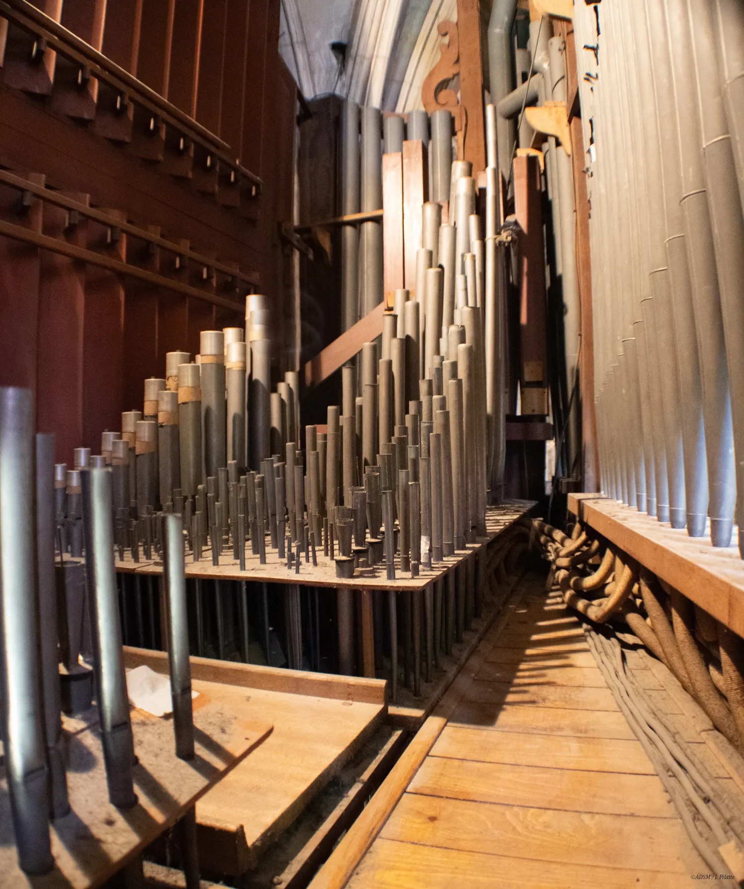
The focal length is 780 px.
- Do you know how wide the white paper scrap is? Roughly is fine. Say it as you would aloud.
- six centimetres
- Identify the larger of the grey zinc pipe seen at (49, 625) and the carved wooden ornament.
- the carved wooden ornament
- Report the depth value at the grey zinc pipe seen at (49, 625). Roughly is fine. Say it as you would aloud.
- eighty-five centimetres
